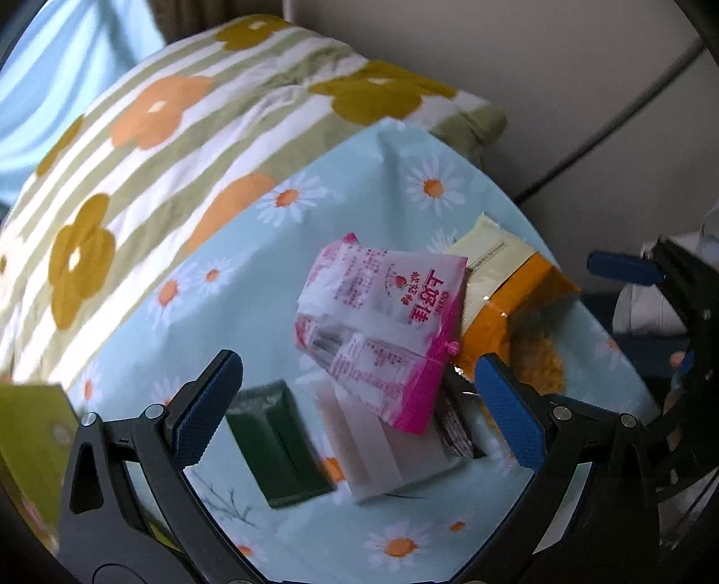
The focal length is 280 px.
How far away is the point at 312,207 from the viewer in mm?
214

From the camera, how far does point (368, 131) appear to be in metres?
0.246

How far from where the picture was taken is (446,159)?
0.729 feet

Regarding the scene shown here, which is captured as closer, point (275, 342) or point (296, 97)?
point (275, 342)

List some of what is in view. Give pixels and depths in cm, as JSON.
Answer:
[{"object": "daisy cloth", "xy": [279, 279], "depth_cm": 19.6}]

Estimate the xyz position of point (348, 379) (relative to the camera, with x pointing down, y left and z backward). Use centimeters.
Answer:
(5.3, 0.5, -13.3)

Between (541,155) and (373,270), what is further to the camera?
(541,155)

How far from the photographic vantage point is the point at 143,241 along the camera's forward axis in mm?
373

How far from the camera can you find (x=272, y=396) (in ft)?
0.560

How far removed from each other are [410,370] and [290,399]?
9.1cm

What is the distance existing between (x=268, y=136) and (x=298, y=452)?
1.453 feet

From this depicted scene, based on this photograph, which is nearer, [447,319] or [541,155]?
[447,319]

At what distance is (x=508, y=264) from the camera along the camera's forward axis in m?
0.148

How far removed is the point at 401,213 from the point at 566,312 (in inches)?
6.16

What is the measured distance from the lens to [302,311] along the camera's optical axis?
141 mm

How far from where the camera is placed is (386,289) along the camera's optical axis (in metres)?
0.138

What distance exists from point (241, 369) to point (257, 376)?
81 mm

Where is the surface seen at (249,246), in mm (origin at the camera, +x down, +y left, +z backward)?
(-23, 85, -203)
